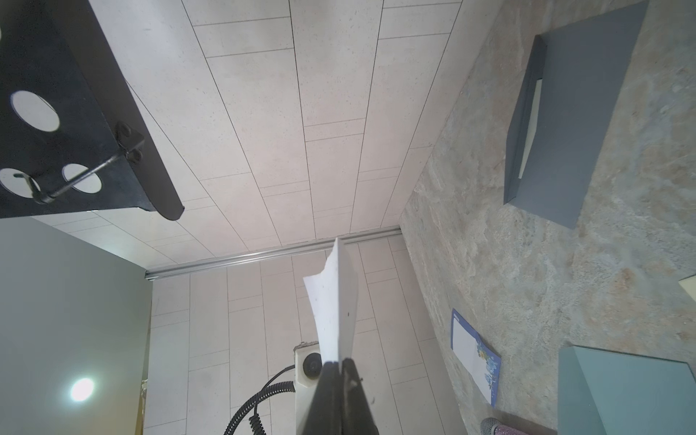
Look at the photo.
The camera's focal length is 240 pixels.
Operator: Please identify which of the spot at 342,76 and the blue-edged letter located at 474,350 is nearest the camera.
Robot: The spot at 342,76 is closer to the camera.
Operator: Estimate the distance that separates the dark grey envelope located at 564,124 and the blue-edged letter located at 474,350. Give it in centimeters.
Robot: 47.0 cm
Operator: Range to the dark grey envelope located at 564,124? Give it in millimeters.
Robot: I'd say 315 mm.
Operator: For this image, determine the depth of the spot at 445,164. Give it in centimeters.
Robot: Maybe 58.3 cm.
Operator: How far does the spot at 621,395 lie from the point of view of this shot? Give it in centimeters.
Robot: It's roughly 29.9 cm from the lens.
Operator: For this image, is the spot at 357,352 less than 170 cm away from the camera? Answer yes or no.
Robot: Yes
